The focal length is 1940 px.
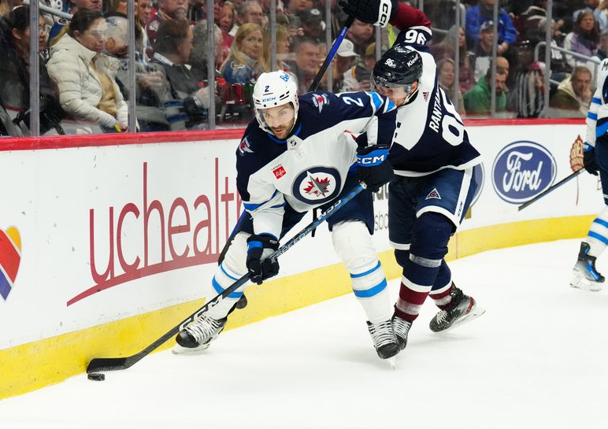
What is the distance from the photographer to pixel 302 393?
638 centimetres

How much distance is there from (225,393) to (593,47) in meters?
9.94

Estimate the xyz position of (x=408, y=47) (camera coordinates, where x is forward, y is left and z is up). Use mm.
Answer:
(7452, -401, 641)

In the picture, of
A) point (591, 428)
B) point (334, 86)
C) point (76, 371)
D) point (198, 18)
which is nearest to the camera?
point (591, 428)

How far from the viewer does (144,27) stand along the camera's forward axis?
829 cm

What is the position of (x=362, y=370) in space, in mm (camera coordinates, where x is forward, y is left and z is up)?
(6989, -211, -561)

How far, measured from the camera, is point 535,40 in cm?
1499

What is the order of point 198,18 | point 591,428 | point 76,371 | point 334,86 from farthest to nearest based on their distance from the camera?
point 334,86
point 198,18
point 76,371
point 591,428

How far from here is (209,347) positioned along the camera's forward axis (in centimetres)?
776

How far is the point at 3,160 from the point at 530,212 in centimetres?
851

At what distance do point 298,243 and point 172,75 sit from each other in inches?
47.7

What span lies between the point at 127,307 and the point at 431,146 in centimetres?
133

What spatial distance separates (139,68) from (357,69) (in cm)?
350

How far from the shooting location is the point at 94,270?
693cm

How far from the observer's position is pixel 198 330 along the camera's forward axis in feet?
24.2

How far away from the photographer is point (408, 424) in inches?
221

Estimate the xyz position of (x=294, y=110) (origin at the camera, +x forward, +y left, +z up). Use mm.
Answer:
(6601, 31, 354)

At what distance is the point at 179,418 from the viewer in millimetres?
5759

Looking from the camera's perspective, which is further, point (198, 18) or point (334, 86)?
point (334, 86)

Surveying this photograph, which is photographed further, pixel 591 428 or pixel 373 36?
pixel 373 36

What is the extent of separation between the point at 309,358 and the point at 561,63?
836 cm

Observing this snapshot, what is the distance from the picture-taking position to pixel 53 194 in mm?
6559

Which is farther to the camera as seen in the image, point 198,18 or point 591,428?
point 198,18
